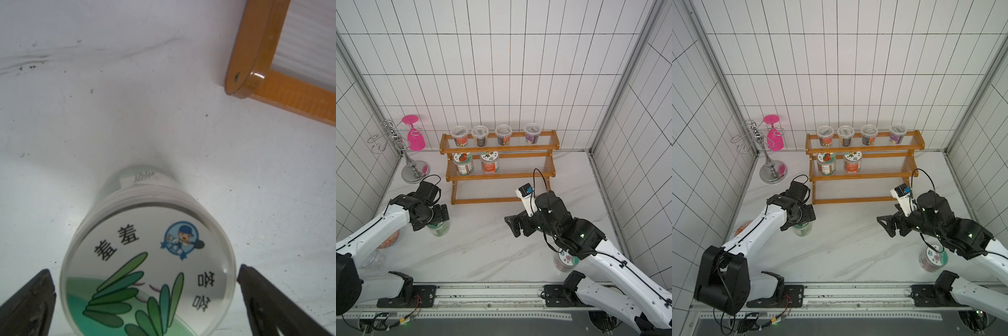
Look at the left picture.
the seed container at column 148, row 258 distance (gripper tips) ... 2 centimetres
